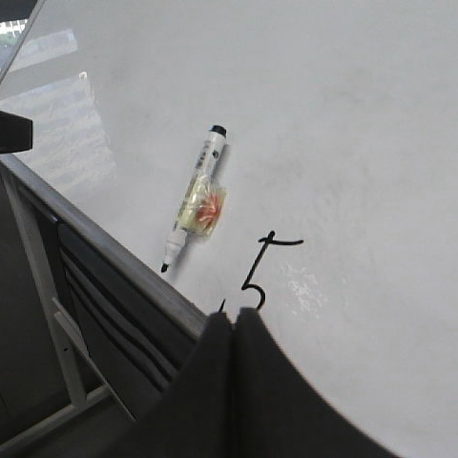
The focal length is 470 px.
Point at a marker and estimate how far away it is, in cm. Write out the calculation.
Location: (209, 156)
Endpoints: (170, 265), (223, 127)
Size in the image = √((223 − 170)² + (265 − 127)²) = 148 px
Physical size ≈ 12.2 cm
Depth = focal length × physical size / size in the image = 470 × 12.2 / 148 = 38.7 cm
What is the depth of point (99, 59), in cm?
58.4
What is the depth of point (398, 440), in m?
0.26
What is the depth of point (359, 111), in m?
0.34
